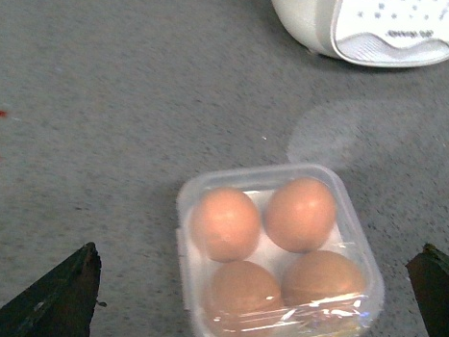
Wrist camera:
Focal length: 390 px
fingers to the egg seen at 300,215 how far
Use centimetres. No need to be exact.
Approximately 12 cm

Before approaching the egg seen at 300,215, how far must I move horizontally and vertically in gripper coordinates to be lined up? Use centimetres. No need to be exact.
4 cm right and 6 cm down

